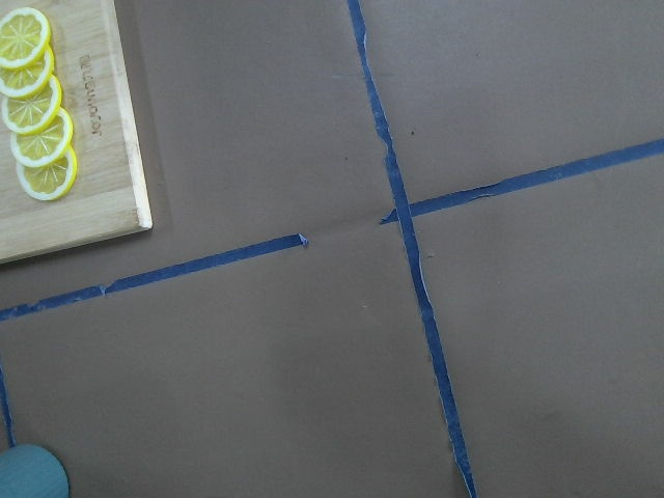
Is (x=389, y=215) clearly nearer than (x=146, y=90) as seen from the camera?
Yes

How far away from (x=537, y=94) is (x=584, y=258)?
4.89 inches

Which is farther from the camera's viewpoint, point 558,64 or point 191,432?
point 191,432

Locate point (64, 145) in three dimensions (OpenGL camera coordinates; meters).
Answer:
(-0.225, 0.085, -0.402)

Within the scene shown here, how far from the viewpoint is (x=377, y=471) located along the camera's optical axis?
0.374 m

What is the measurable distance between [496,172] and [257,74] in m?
0.206

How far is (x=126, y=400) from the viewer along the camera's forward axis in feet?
1.372

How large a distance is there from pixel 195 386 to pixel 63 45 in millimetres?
314

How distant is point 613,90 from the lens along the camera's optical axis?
341mm

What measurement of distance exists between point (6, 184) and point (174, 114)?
0.541 feet

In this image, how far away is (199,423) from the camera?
1.327ft

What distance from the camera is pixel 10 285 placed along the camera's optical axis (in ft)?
1.449

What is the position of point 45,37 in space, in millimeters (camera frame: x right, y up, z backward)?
(-244, 178, -404)

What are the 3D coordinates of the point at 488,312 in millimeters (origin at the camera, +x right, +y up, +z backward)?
(116, -49, -358)

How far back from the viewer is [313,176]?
38.5 centimetres

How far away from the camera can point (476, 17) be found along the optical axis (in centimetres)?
36.0

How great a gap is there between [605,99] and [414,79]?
137mm

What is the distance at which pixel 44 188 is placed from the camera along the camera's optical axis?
1.347ft

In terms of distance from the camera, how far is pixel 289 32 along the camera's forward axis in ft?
1.276

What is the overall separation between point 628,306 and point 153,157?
390 millimetres

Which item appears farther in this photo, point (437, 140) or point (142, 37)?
point (142, 37)
